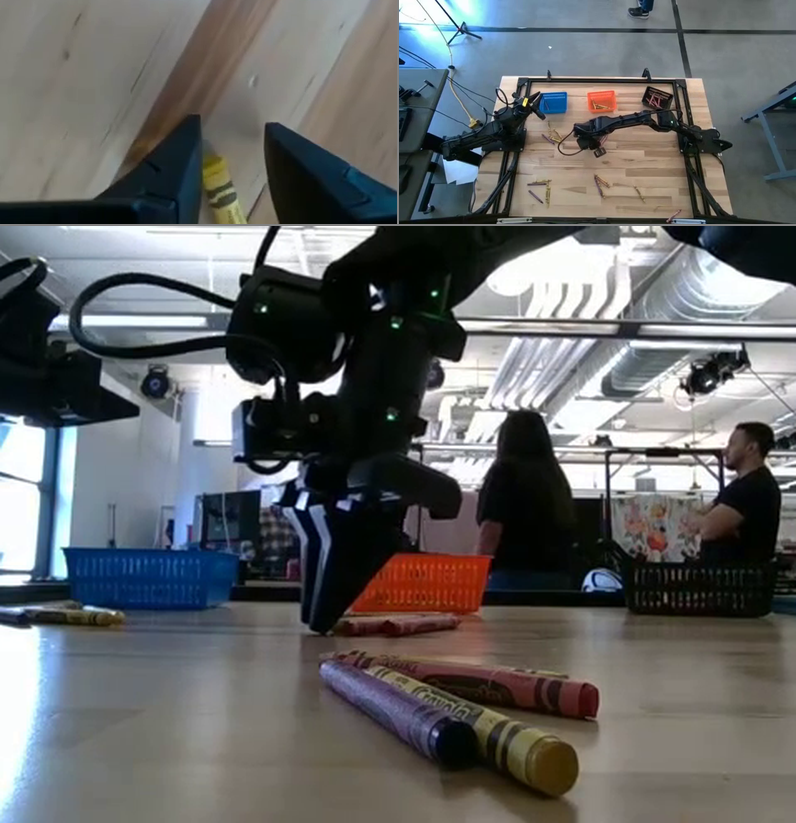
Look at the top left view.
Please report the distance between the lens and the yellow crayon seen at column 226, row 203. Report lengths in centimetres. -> Approx. 11.2 cm.
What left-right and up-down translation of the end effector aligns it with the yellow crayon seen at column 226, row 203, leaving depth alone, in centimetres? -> Left: 0.4 cm; down: 2.1 cm.
